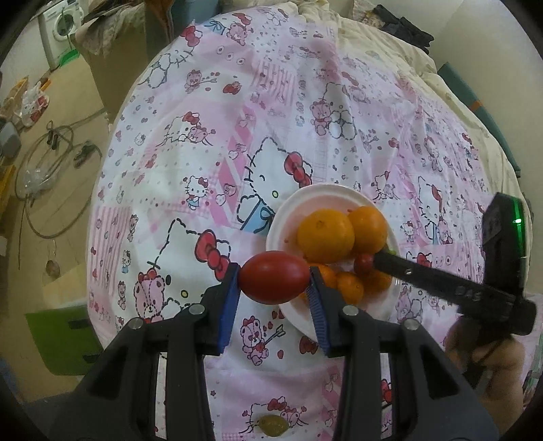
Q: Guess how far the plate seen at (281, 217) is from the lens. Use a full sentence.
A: The plate seen at (281, 217) lies at roughly 22.5 cm from the camera.
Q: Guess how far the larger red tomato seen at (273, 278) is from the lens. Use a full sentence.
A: The larger red tomato seen at (273, 278) lies at roughly 10.3 cm from the camera.
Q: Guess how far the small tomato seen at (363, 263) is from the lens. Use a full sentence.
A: The small tomato seen at (363, 263) lies at roughly 21.7 cm from the camera.
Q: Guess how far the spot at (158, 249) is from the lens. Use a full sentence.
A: The spot at (158, 249) lies at roughly 17.7 cm from the camera.
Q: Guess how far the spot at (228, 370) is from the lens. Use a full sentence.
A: The spot at (228, 370) lies at roughly 15.9 cm from the camera.
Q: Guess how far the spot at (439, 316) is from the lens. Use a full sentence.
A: The spot at (439, 316) lies at roughly 25.2 cm from the camera.
